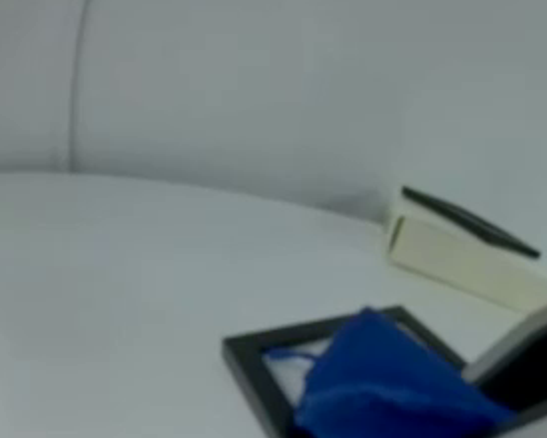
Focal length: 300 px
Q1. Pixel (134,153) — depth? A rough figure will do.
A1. 55 cm

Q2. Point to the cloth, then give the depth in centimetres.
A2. (382,399), 8 cm

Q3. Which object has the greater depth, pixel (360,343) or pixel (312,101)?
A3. pixel (312,101)

